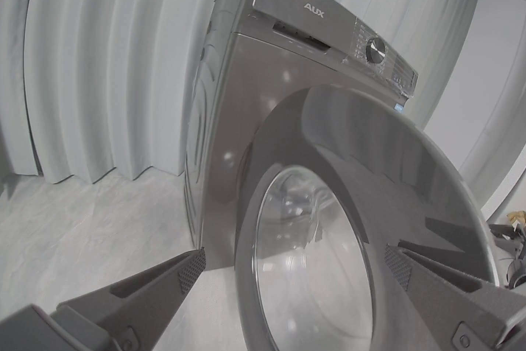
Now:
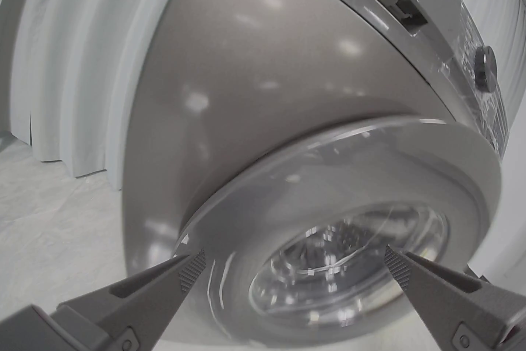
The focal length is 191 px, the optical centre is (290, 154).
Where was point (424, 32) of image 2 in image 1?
[330, 51]
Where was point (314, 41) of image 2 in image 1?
[283, 72]
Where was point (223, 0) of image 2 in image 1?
[249, 65]
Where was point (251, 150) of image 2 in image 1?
[265, 117]
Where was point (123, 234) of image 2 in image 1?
[207, 175]
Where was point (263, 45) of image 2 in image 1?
[265, 79]
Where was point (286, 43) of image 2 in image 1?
[274, 76]
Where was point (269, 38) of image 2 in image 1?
[267, 75]
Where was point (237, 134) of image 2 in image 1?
[260, 112]
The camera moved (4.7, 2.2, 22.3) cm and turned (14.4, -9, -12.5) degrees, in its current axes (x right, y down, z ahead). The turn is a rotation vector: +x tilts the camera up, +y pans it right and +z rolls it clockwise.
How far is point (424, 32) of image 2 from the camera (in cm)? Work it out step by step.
Match in image 1: (330, 51)
Lens distortion: too large to triangulate
Depth ≈ 12.4 cm
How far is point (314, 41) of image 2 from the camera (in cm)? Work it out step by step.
Match in image 1: (283, 72)
Lens distortion: too large to triangulate
Depth ≈ 11.6 cm
